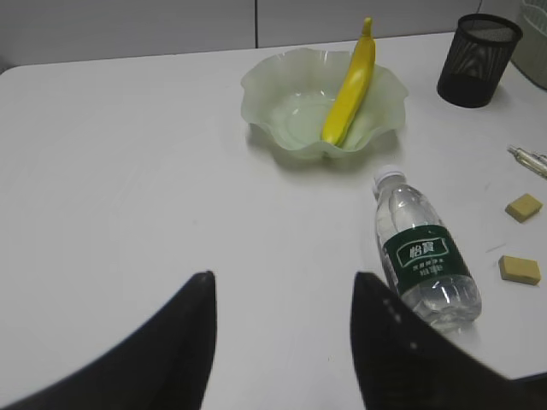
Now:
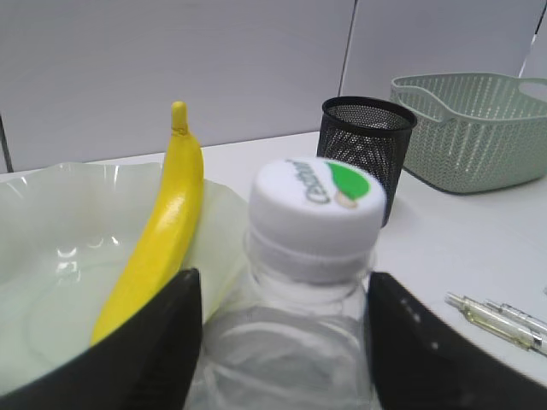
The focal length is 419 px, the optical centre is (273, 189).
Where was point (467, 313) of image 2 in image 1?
[517, 157]
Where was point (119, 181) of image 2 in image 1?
[327, 60]
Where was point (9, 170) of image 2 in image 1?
[256, 46]
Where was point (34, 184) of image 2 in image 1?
[287, 57]
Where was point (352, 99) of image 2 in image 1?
[480, 16]
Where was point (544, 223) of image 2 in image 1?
out of view
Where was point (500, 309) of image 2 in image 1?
[539, 157]
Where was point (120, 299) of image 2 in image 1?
[332, 117]
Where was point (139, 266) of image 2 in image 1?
[340, 104]
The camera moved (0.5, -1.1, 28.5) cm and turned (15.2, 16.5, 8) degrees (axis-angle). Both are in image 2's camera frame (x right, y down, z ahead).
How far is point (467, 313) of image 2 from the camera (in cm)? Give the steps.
In image 1: (517, 157)
Lens distortion: small
Without the rotation = (517, 157) rotated by (-15.2, -16.5, -8) degrees = (377, 244)
Disparity in x = 377 - 467 = -90 px
Pixels from centre = 377 - 273 = 104 px
Depth = (focal length * move right - pixels from centre * move ahead) / disparity = (419 * 0.5 - 104 * 28.5) / (-90) = (209.5 - 2964) / (-90) = -2754.5 / (-90) = 30.6 cm
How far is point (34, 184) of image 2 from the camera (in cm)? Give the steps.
In image 1: (287, 57)
Lens distortion: small
Without the rotation = (287, 57) rotated by (-15.2, -16.5, -8) degrees = (155, 178)
Disparity in x = 155 - 34 = 121 px
Pixels from centre = 155 - 273 = -118 px
Depth = (focal length * move right - pixels from centre * move ahead) / disparity = (419 * 0.5 - (-118) * 28.5) / 121 = (209.5 - (-3363)) / 121 = 3572.5 / 121 = 29.5 cm
